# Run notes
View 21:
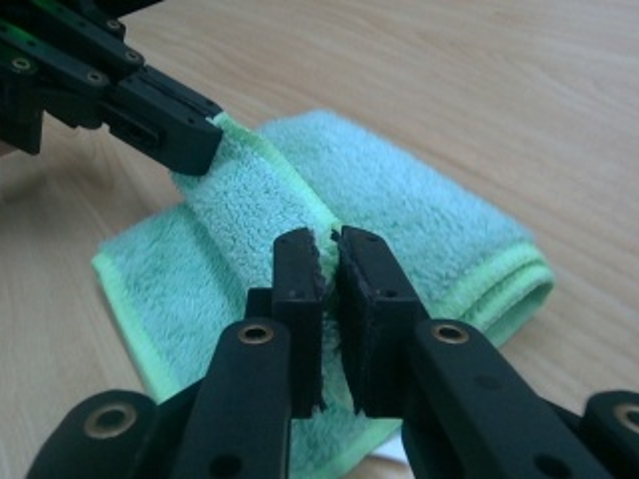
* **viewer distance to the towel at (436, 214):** 126 millimetres
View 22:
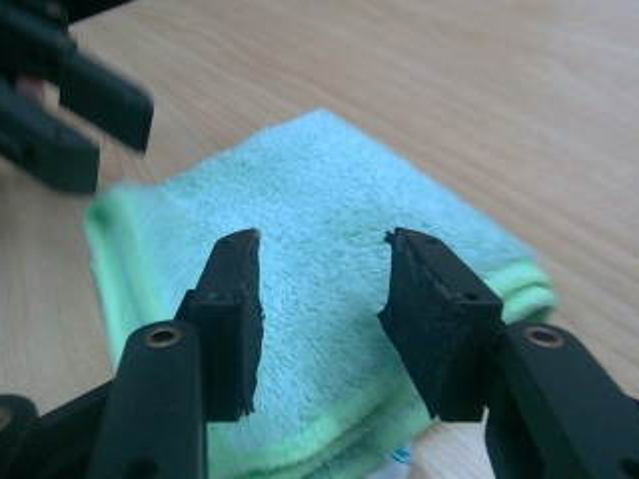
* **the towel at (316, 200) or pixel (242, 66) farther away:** pixel (242, 66)
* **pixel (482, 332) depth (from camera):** 74 millimetres
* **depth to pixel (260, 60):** 304 millimetres
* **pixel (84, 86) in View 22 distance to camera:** 156 millimetres
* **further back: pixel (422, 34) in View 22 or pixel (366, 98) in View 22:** pixel (422, 34) in View 22
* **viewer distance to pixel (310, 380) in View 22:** 118 millimetres
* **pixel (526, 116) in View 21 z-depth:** 225 millimetres
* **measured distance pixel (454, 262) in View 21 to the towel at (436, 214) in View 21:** 24 millimetres
